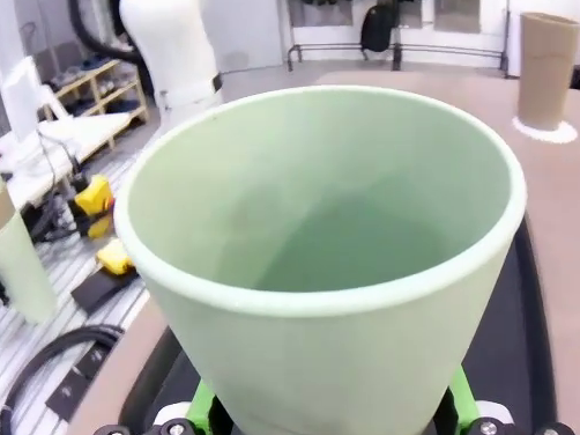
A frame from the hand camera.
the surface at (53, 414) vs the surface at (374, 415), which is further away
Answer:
surface at (53, 414)
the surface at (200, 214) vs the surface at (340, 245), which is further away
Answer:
surface at (340, 245)
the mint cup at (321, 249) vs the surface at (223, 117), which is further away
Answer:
mint cup at (321, 249)
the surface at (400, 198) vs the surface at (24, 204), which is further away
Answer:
surface at (24, 204)
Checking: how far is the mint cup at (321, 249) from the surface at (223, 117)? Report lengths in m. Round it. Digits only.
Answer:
0.06
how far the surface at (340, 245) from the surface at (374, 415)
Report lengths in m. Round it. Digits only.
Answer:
0.07
